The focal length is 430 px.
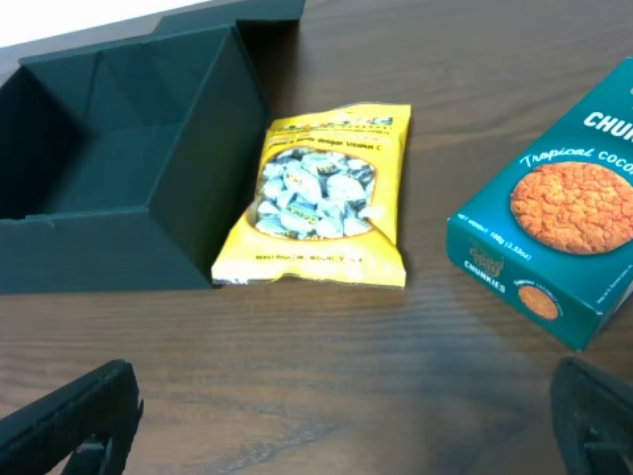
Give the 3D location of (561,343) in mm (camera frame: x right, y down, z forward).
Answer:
(117, 51, 198)

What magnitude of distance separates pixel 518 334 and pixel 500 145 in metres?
0.138

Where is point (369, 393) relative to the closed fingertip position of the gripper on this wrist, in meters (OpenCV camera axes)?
(0.022, 0.042, 0.114)

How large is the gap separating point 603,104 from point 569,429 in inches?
8.19

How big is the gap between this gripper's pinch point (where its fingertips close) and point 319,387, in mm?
129

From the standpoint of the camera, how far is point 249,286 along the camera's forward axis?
26.7 cm

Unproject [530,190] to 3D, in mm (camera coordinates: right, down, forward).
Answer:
(106, -23, 204)

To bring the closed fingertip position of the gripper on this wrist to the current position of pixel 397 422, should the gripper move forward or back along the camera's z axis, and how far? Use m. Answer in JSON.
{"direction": "forward", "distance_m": 0.102}

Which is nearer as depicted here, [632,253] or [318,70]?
[632,253]

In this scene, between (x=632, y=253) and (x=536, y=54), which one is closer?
(x=632, y=253)

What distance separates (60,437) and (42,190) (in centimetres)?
36.7

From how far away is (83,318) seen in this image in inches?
11.24

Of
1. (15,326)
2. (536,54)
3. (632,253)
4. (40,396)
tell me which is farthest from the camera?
(536,54)

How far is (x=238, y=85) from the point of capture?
314mm

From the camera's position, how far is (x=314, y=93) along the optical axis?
377 mm

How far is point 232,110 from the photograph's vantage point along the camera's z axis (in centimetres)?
30.5

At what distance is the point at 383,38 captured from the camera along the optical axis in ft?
1.328

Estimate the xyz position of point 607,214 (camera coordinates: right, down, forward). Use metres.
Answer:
(0.132, -0.011, 0.186)

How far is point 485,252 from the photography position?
20.0 centimetres

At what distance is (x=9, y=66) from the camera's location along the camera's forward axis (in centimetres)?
59.9

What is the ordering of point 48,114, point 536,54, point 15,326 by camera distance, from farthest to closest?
1. point 48,114
2. point 536,54
3. point 15,326

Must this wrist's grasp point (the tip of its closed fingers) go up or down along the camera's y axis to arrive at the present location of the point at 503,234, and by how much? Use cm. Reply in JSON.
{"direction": "up", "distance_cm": 3.6}

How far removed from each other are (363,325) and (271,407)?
0.207ft

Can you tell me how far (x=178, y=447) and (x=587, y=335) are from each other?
0.200 m

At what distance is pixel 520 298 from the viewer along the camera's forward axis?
201 millimetres

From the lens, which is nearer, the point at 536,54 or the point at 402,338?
the point at 402,338

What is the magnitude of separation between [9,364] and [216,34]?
26.4cm
